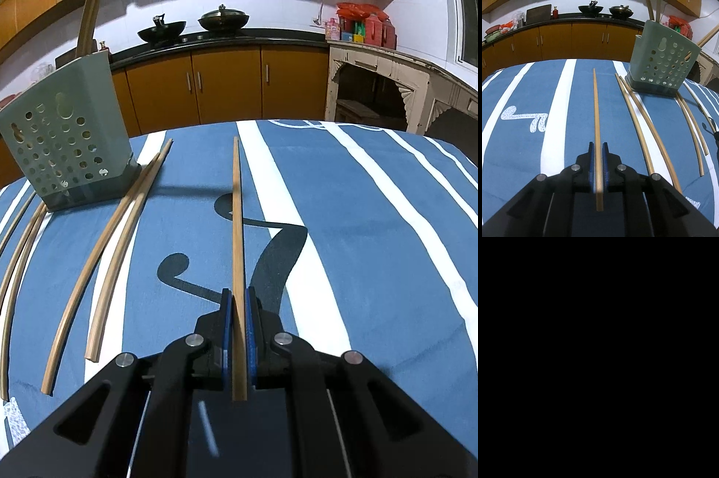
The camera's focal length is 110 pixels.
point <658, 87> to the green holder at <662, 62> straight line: 2.4 in
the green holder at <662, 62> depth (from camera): 6.4 in
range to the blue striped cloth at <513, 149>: 4.4 in
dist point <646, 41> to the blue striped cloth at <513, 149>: 9.9 in
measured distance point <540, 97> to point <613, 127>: 5.4 in
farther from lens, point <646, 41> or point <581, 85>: point <581, 85>
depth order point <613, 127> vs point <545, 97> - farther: point <545, 97>
